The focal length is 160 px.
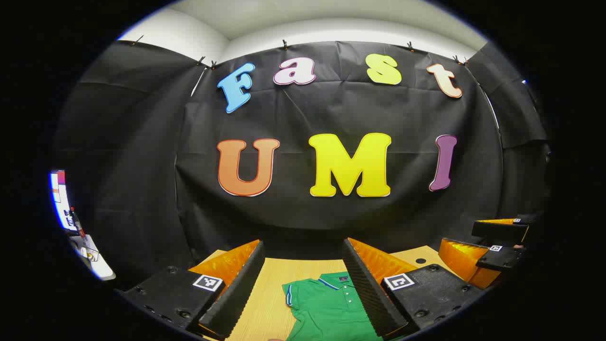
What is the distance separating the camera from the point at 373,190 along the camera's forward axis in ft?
1.875

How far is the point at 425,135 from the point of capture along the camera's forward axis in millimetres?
536

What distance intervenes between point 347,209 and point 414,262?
445 mm

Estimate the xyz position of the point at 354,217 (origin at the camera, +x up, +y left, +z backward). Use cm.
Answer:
(-22.3, -21.6, -59.2)

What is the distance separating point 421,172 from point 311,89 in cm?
66.3

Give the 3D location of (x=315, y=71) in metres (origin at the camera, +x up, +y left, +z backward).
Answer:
(0.538, -0.062, -0.585)

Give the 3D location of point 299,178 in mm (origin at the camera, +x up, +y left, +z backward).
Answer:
(-35, 15, -609)

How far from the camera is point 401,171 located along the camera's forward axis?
0.563 metres

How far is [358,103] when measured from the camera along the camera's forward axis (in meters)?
0.567

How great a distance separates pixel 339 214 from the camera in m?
0.597

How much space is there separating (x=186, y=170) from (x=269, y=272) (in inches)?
26.16

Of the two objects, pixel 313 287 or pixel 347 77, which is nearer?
pixel 313 287

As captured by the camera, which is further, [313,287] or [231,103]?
[231,103]

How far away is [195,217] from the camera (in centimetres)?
61.0

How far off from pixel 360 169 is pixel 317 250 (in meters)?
0.449

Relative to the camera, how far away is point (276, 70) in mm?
618

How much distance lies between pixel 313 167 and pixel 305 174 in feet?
0.151

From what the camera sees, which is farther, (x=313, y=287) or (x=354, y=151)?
(x=354, y=151)

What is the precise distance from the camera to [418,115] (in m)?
0.528

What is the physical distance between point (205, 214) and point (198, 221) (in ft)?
0.241

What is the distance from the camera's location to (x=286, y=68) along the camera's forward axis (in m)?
0.595
